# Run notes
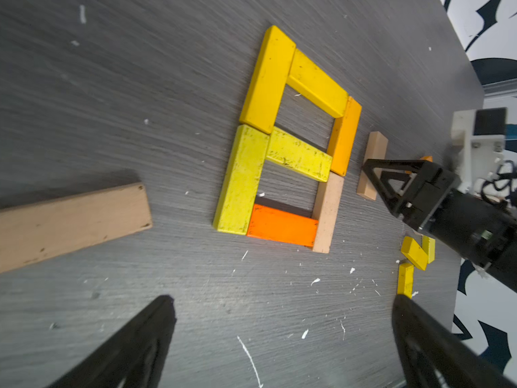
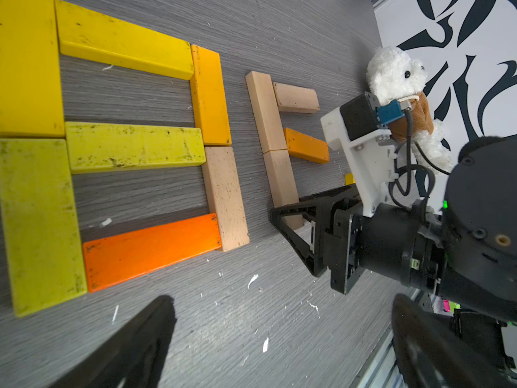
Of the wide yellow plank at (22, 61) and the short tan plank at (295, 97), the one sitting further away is the short tan plank.
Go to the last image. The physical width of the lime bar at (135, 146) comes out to 3.1 cm.
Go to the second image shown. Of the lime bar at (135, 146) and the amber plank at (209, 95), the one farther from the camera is the amber plank.
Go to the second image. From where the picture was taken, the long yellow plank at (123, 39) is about 17.2 cm away.
